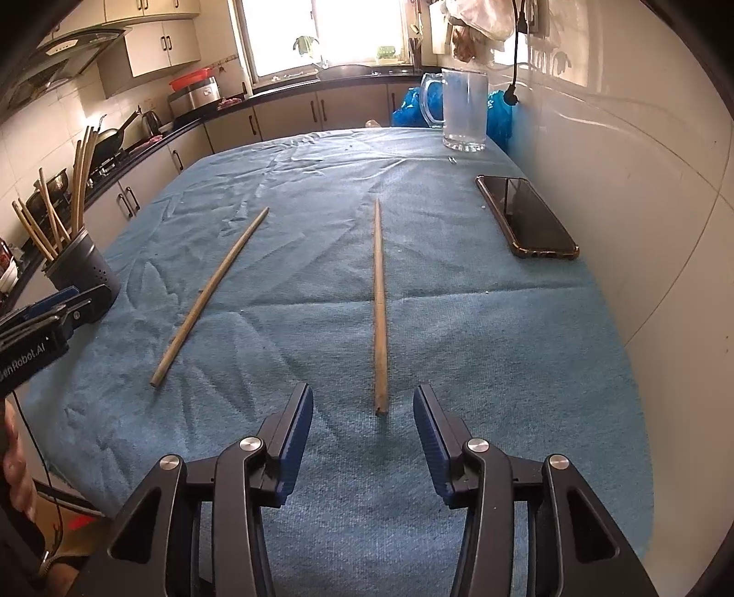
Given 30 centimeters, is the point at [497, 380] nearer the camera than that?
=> yep
